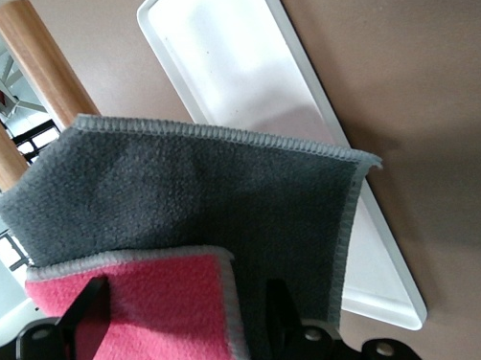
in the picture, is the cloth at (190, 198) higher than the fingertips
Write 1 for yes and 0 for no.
1
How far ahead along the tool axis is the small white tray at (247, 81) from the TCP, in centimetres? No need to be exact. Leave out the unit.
5
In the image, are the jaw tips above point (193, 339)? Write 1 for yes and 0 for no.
1
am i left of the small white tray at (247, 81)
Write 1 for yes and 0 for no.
1
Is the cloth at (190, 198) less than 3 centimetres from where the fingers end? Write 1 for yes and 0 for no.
0
